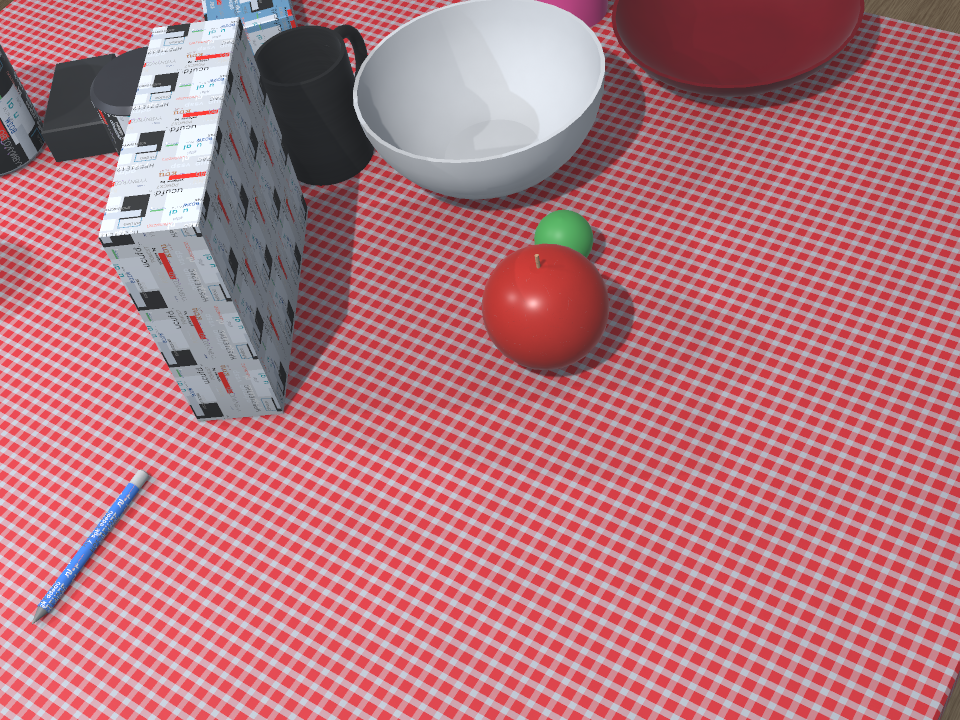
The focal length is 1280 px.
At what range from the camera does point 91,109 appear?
1.02 meters

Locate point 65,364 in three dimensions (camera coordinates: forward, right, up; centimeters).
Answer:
(89.1, -28.8, -0.3)

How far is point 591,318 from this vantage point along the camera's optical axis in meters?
0.78

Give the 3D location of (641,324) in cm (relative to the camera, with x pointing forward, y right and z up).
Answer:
(83.5, 10.5, 2.3)

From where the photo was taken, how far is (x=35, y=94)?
1.10 meters

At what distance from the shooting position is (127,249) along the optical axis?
714mm

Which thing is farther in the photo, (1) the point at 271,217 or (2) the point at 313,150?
(2) the point at 313,150

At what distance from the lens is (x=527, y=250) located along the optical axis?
795 millimetres

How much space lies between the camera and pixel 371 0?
3.634ft

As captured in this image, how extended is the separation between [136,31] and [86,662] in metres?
0.61

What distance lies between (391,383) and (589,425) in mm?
135

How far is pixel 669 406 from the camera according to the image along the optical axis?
79.0 cm

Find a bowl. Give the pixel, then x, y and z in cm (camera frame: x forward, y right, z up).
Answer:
(481, 95), at (98.5, 0.1, 20.3)

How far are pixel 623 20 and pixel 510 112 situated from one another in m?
0.11

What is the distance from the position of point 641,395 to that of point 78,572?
360mm

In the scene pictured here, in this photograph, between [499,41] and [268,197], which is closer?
[268,197]

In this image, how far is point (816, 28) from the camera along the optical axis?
0.98 m

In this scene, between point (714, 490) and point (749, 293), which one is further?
point (749, 293)
